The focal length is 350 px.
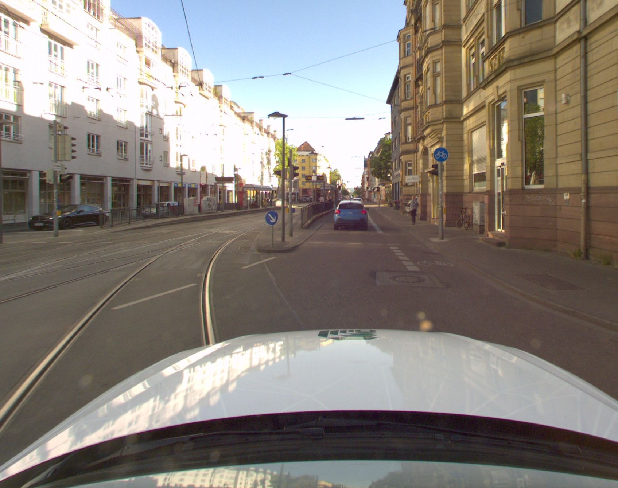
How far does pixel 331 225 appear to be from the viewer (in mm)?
20200

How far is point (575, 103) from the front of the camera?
26.0 feet

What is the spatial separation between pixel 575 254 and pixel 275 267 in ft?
22.0

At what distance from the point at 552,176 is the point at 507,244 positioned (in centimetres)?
222

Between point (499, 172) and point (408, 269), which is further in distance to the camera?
point (499, 172)

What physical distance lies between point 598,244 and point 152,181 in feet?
119

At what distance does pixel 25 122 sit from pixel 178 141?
1854 cm

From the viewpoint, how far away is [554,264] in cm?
679

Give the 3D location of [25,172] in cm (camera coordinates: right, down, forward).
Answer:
(-1743, -448, 2334)

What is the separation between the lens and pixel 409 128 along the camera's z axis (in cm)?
3274

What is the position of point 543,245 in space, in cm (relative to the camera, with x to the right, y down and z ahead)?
(637, 4, 910)

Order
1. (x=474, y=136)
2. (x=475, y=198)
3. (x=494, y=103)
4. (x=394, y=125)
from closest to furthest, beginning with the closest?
(x=494, y=103) < (x=475, y=198) < (x=474, y=136) < (x=394, y=125)

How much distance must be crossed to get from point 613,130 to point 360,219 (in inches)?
425

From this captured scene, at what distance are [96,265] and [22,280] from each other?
4.83 feet

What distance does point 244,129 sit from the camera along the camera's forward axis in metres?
64.6

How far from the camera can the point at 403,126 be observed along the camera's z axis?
3055cm

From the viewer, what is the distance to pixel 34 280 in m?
6.56

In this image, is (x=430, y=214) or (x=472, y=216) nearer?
(x=472, y=216)

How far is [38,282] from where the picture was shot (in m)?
6.32

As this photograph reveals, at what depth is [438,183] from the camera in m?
19.7

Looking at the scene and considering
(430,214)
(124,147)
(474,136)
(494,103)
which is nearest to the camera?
(494,103)

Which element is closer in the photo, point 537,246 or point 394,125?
point 537,246

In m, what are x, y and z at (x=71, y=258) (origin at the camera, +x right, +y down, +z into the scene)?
(-5.47, 0.27, 8.95)
